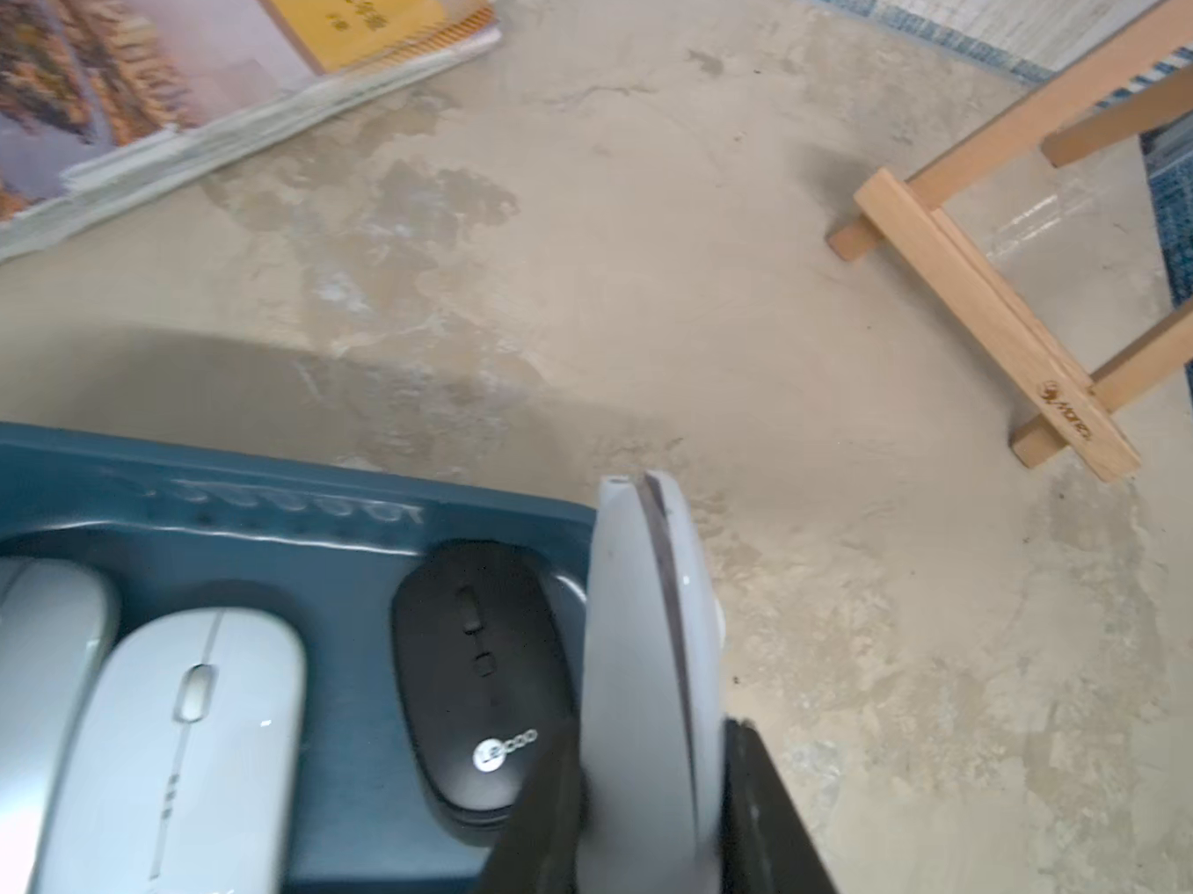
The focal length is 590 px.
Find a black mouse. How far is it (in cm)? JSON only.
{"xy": [476, 680], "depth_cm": 21.0}
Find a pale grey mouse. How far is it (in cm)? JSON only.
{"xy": [644, 634], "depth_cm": 8.4}
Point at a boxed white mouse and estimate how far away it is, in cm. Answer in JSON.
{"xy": [183, 746], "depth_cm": 18.1}
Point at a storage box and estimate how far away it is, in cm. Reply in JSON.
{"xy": [94, 489], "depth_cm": 19.5}
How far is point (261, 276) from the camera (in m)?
0.248
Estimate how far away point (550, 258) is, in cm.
29.1
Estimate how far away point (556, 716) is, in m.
0.213
